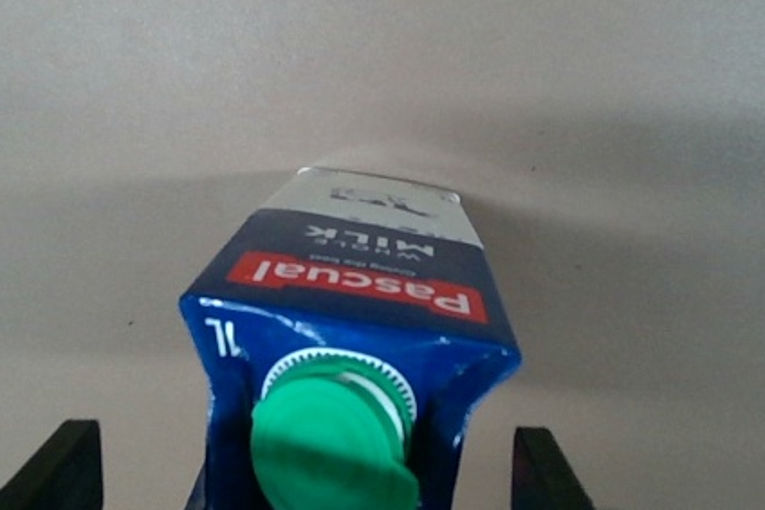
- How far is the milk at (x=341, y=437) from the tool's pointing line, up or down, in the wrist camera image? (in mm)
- up: 21 mm
